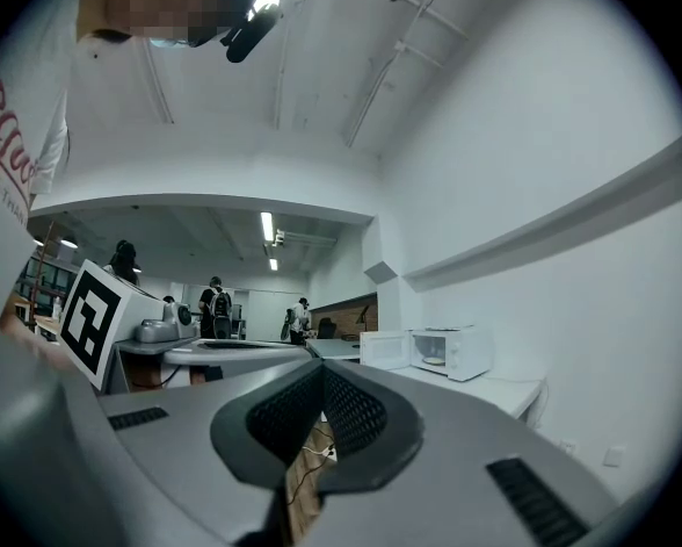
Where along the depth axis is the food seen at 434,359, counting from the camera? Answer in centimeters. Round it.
Roughly 101 centimeters from the viewpoint.
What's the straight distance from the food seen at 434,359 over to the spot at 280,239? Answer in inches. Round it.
It comes to 149 inches.
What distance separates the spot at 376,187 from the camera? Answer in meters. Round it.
Somewhere near 1.99 meters.
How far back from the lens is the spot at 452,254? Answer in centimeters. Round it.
Close to 109 centimeters.
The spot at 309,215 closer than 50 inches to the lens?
no
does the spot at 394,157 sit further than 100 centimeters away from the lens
yes
